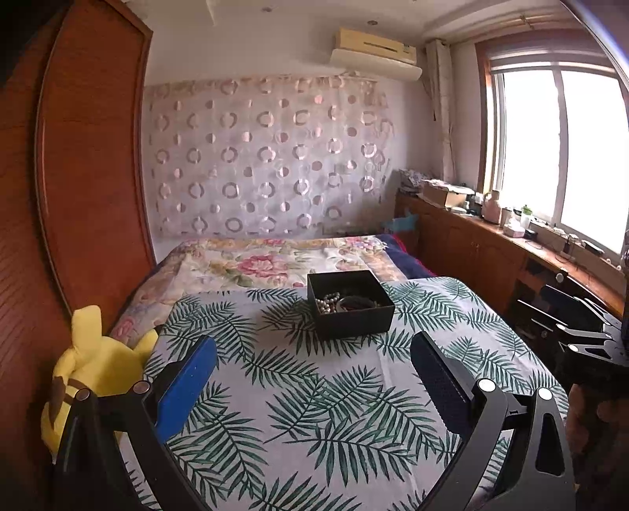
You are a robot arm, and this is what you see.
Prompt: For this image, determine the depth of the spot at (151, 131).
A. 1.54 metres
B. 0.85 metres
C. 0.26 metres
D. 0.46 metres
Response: A. 1.54 metres

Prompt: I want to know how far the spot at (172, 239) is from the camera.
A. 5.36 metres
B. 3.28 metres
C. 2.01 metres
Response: C. 2.01 metres

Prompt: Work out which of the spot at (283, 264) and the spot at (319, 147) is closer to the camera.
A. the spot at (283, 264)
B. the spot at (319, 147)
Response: A. the spot at (283, 264)

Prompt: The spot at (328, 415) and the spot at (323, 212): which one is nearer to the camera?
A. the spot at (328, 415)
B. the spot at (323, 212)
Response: A. the spot at (328, 415)

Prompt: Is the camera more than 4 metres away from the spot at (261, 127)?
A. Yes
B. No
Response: B. No

